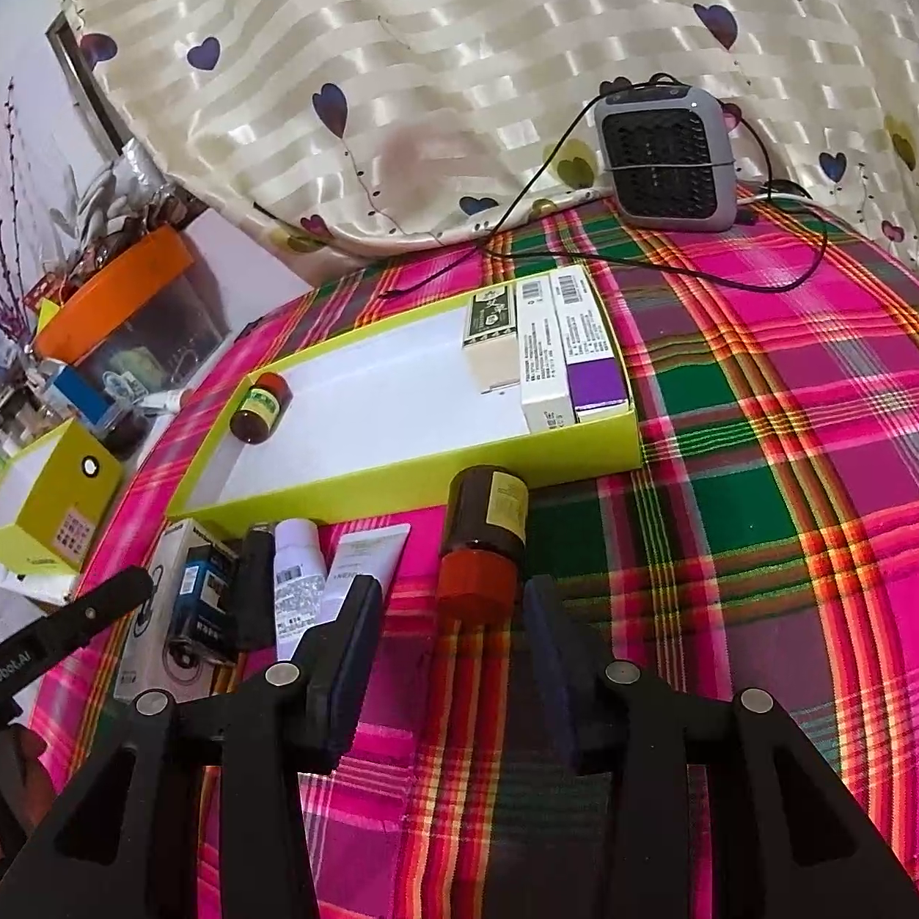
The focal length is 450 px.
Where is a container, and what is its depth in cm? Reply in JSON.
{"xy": [483, 543], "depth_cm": 15.4}
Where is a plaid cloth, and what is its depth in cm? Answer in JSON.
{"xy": [829, 526], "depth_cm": 12.8}
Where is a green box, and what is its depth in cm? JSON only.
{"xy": [72, 499], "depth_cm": 34.4}
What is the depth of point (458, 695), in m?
0.148
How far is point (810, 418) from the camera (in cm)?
16.0
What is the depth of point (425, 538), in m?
0.204
